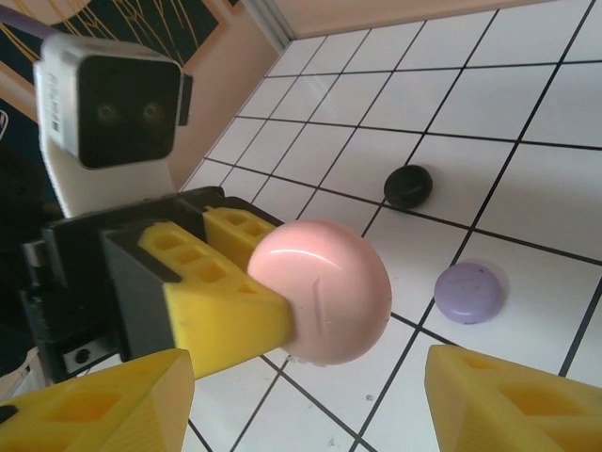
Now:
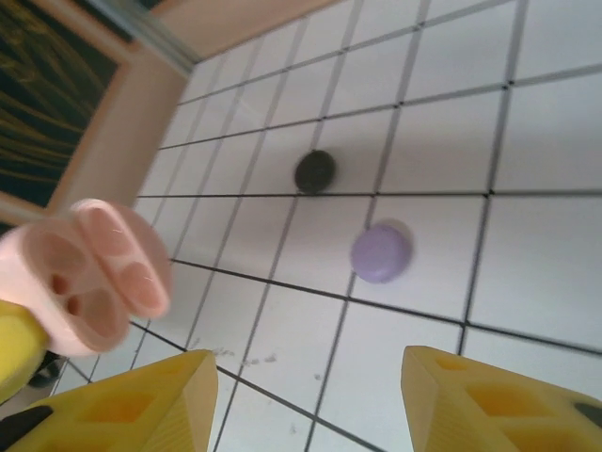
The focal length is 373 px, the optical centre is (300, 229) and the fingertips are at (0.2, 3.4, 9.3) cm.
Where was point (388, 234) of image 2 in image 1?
[483, 275]
